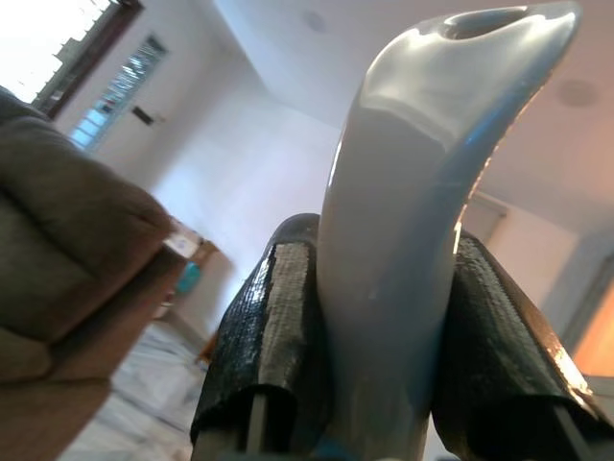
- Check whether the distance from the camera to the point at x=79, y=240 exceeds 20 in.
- Yes
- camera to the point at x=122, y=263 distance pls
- 35.1 in
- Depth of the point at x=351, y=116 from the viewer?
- 2.5 in
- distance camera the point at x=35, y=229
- 35.5 in
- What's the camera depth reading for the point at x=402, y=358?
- 2.4 in
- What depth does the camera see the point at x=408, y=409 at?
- 2.5 in
